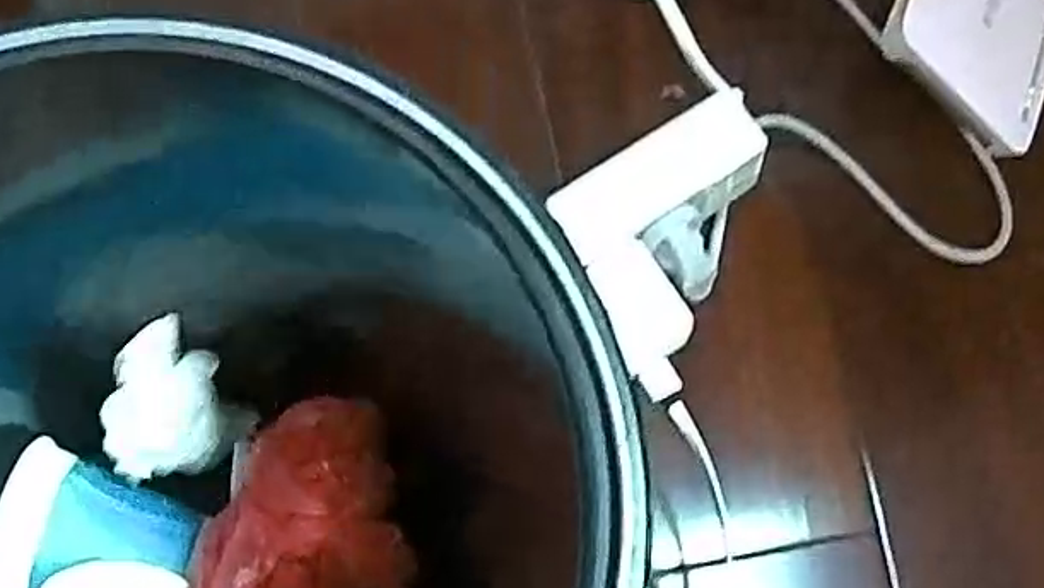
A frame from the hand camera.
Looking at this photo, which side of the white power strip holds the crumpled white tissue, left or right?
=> left
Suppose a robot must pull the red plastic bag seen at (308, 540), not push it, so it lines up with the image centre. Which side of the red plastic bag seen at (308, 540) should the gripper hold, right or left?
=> right
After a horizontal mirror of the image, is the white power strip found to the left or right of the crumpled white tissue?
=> left
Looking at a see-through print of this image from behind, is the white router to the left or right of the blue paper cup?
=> left
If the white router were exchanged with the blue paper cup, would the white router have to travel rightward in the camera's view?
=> no
